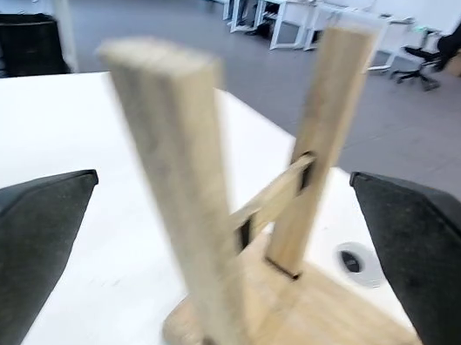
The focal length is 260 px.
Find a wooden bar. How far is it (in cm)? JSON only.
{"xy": [291, 226], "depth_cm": 23.7}
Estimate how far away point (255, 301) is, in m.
0.23
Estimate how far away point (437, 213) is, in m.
0.06
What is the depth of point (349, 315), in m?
0.23
